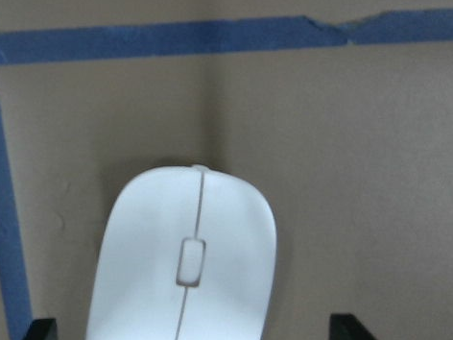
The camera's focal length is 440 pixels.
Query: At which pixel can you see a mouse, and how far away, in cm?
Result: (179, 290), 14.5 cm
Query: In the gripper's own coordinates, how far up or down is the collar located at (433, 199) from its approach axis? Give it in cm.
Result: Collar not visible
